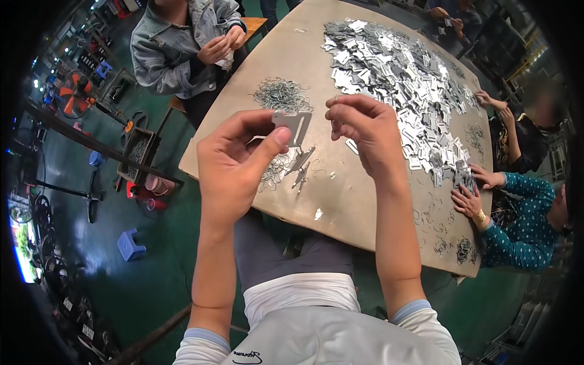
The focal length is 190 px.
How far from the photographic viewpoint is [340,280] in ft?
1.51

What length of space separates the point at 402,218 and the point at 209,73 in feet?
2.36

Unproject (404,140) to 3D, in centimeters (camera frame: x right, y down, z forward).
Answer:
(34.4, -12.7, 50.4)

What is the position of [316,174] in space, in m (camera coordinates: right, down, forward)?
(0.058, -0.017, 0.492)

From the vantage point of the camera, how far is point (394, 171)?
0.689 feet

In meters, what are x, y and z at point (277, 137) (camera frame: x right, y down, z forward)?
(-0.018, -0.044, 0.186)

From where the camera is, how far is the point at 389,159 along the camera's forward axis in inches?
8.05

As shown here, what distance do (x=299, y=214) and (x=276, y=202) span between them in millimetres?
68

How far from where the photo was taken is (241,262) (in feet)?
1.72

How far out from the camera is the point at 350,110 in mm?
202

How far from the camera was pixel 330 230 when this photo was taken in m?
0.46

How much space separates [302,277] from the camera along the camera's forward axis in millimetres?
456

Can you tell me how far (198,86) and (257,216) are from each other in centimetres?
55.3

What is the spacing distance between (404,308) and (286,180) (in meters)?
0.40

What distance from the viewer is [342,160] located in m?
0.50

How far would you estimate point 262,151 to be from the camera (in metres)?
0.18
